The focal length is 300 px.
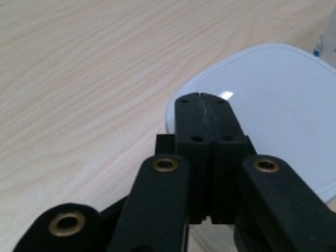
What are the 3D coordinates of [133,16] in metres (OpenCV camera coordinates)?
(-0.040, -0.129, 0.352)

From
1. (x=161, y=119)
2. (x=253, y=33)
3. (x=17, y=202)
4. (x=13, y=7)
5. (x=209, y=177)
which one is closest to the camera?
(x=209, y=177)

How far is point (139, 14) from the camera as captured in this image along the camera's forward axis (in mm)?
354

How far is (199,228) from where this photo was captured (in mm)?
203

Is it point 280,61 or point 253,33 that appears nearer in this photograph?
point 280,61

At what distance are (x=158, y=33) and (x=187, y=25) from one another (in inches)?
1.44

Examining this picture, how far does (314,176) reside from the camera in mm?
95

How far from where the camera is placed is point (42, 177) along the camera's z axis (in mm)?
231

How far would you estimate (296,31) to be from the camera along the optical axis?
1.113 feet

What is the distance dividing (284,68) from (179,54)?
0.196 m

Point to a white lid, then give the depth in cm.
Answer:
(295, 109), 11.1 cm

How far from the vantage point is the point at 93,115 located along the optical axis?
0.266 metres

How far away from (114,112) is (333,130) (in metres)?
0.197

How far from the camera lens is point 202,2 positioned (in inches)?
14.57

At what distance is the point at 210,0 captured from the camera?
373mm

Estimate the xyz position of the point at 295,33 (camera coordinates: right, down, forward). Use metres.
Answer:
(0.146, -0.106, 0.336)

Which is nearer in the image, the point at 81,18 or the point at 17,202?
the point at 17,202

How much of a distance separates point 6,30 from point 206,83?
300 millimetres
